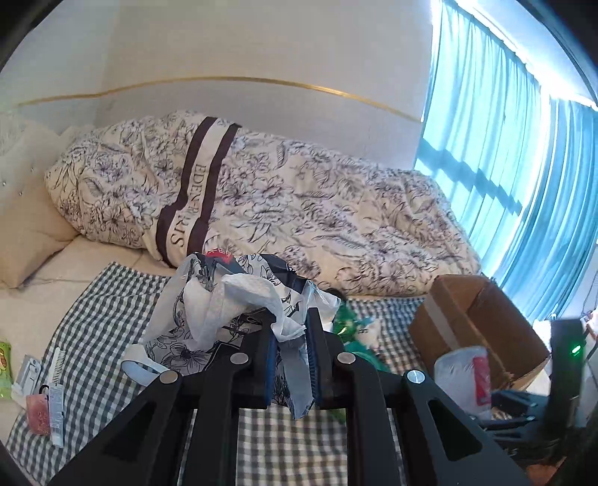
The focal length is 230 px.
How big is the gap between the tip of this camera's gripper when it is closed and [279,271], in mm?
27

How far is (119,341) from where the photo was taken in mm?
310

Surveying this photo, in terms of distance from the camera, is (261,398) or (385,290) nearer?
(261,398)

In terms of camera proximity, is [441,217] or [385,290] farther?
[441,217]

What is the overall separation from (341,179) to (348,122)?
57.9 centimetres

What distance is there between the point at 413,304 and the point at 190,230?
0.577 meters

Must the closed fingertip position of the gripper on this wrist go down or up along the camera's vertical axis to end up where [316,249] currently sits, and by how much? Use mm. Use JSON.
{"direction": "up", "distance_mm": 51}

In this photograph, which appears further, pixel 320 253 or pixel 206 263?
pixel 320 253

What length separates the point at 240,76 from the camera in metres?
0.908

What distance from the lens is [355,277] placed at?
20.53 inches

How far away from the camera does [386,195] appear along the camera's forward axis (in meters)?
0.712

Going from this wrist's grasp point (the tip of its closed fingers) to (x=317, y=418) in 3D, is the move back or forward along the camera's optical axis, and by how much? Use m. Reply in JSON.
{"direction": "forward", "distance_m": 0.147}

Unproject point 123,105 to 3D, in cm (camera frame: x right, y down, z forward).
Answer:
(-100.5, -91.4, 88.5)

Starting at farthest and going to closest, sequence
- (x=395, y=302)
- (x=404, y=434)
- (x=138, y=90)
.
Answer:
(x=138, y=90)
(x=395, y=302)
(x=404, y=434)

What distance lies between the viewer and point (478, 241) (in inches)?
62.99

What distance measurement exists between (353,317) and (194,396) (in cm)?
38.3

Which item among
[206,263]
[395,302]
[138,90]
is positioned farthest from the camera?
[138,90]

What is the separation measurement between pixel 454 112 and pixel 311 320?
68.81 inches

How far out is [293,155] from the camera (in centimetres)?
75.6

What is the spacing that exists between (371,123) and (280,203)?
835 millimetres

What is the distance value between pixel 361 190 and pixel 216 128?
21.55 inches

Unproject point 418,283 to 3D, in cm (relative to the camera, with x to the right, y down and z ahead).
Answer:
(34.2, 7.2, 54.5)

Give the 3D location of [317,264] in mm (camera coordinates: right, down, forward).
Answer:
(61, 18, 514)

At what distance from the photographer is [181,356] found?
105mm

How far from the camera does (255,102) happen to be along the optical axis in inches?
38.85

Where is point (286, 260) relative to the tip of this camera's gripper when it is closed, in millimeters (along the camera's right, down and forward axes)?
(-7, -26, 377)

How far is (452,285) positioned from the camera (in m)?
0.391
